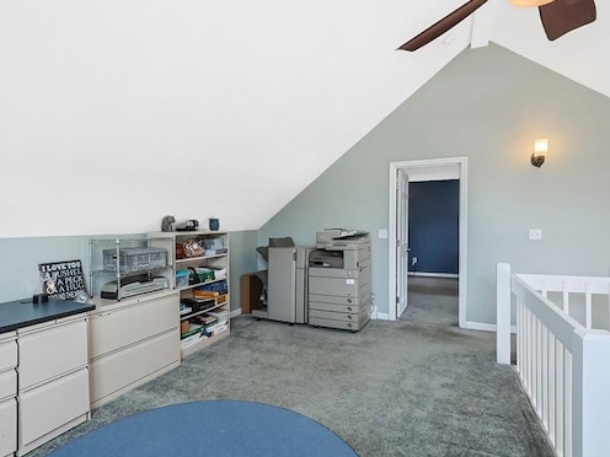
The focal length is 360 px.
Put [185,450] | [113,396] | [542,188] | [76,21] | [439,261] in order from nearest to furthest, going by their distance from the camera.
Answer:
[185,450] → [76,21] → [113,396] → [542,188] → [439,261]

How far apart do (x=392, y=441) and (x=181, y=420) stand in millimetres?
1463

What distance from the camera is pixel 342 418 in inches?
92.8

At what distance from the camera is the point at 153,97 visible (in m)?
2.12

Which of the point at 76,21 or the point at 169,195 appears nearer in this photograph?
the point at 76,21

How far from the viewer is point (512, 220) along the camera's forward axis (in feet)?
13.6

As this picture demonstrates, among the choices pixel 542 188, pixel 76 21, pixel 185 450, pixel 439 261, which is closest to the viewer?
pixel 185 450

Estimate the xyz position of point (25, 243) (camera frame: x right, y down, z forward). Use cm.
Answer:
(-192, 10, 235)

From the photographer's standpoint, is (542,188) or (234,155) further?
(542,188)

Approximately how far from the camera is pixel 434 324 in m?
4.46

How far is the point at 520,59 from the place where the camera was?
160 inches

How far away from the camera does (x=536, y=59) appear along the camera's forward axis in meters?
3.95

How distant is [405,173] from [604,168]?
2039mm

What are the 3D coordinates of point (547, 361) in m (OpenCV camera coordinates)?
(1.35, 0.75, 2.10)

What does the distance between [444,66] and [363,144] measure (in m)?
1.27

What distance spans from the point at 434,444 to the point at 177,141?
8.48 feet

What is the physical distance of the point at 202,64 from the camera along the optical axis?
6.98 feet

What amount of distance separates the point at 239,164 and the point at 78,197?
1.46 metres

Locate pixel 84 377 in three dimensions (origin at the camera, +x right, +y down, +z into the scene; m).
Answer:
(-1.40, 0.94, 2.18)

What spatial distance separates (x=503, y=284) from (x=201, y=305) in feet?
9.24

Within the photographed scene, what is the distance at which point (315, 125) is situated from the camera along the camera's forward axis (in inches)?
147

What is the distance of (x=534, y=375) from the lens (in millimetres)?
2491

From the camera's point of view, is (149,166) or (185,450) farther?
(149,166)
